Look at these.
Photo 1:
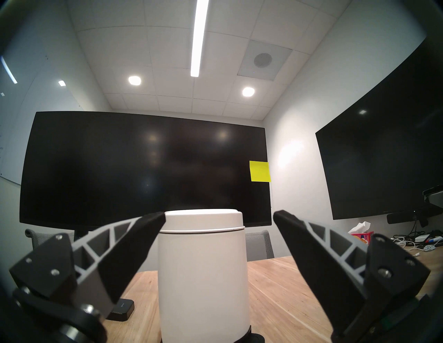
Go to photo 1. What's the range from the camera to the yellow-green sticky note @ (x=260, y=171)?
589mm.
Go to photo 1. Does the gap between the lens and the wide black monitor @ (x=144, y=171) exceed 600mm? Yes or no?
No.
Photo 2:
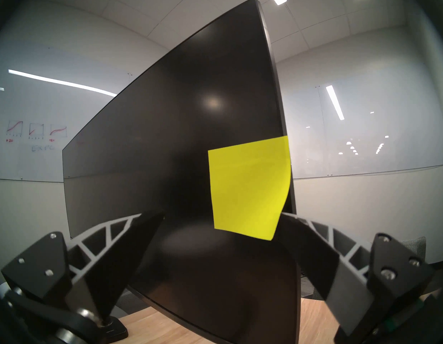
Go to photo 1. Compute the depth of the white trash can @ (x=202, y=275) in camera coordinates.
240mm.
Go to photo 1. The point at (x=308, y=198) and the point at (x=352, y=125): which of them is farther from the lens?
The point at (x=308, y=198).
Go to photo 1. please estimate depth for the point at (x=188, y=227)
258mm.
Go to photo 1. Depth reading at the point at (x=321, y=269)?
67mm.
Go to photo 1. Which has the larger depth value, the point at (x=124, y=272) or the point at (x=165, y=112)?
The point at (x=165, y=112).
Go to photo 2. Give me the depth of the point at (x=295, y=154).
2401mm.
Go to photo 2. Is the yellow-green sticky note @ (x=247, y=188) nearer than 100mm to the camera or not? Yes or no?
No.
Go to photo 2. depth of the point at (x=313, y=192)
2225mm.
